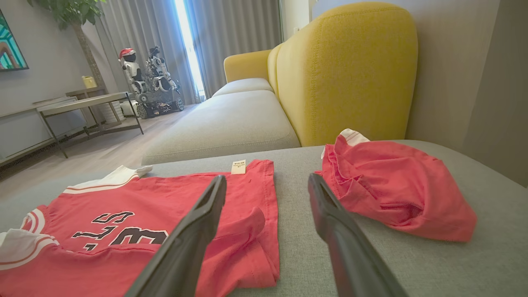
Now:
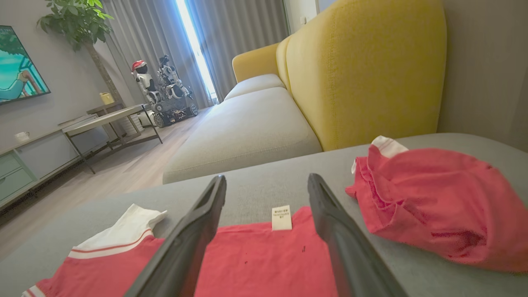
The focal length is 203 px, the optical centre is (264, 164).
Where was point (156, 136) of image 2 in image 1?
[138, 126]
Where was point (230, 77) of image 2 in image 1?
[220, 77]
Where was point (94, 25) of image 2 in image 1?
[85, 6]
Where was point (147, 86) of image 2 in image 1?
[133, 75]
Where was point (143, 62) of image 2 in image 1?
[132, 51]
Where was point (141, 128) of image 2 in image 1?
[122, 117]
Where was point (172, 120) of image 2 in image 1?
[156, 112]
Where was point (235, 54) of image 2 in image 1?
[228, 54]
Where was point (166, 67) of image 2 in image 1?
[155, 59]
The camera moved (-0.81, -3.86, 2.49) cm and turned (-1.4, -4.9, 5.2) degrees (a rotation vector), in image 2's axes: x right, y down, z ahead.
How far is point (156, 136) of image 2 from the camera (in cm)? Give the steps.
Same point in image 1: (138, 126)
Lens distortion: small
Without the rotation = (138, 126) rotated by (1.4, 4.9, -5.2) degrees = (157, 133)
Shift in y = 133 - 136 = -3 px, too small to triangulate
Depth by eye ~ 229.7 cm
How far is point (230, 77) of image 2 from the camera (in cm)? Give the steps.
Same point in image 1: (220, 77)
Lens distortion: small
Without the rotation = (220, 77) rotated by (1.4, 4.9, -5.2) degrees = (230, 76)
Shift in y = 76 - 77 = -1 px, too small to triangulate
Depth by eye ~ 356.5 cm
